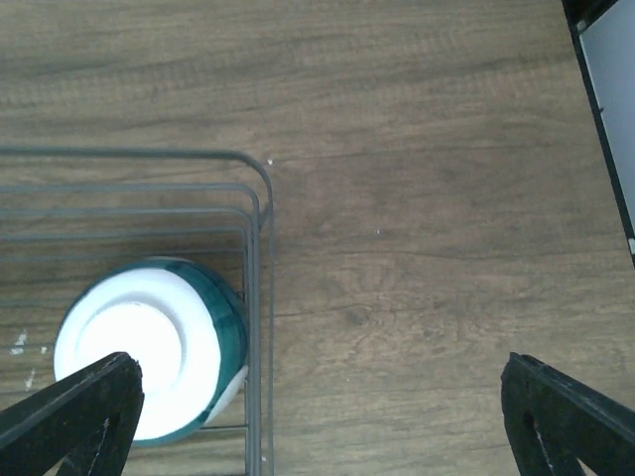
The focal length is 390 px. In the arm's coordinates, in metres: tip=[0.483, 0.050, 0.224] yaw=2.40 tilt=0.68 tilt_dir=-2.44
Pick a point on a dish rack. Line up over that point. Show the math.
Dish rack: at (84, 212)
Spot straight below the gripper: (293, 346)
Gap right in the picture ≈ -0.163 m
Gap up in the picture ≈ 0.098 m
Picture right, in the arm's axes = (cos(yaw), sin(yaw)) = (cos(2.40), sin(2.40)) = (-0.737, 0.675)
Picture up, in the arm's axes = (-sin(yaw), cos(yaw)) = (-0.675, -0.737)
Move = gap right * picture right + gap up * picture up = -0.163 * (-0.737, 0.675) + 0.098 * (-0.675, -0.737) = (0.054, -0.182) m
Goal = tip + move = (0.483, 0.050) + (0.054, -0.182) = (0.537, -0.132) m
Distance to move = sqrt(0.054^2 + (-0.182)^2) = 0.190 m
Lined up to begin with (within 0.02 m)? 0.190 >= 0.02, so no
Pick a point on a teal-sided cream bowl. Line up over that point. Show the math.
Teal-sided cream bowl: at (169, 311)
Spot straight below the gripper: (293, 346)
Gap right in the picture ≈ -0.071 m
Gap up in the picture ≈ 0.021 m
Picture right, in the arm's axes = (cos(yaw), sin(yaw)) = (cos(2.40), sin(2.40)) = (-0.737, 0.675)
Picture up, in the arm's axes = (-sin(yaw), cos(yaw)) = (-0.675, -0.737)
Move = gap right * picture right + gap up * picture up = -0.071 * (-0.737, 0.675) + 0.021 * (-0.675, -0.737) = (0.038, -0.063) m
Goal = tip + move = (0.483, 0.050) + (0.038, -0.063) = (0.521, -0.013) m
Distance to move = sqrt(0.038^2 + (-0.063)^2) = 0.074 m
Lined up to begin with (within 0.02 m)? 0.074 >= 0.02, so no
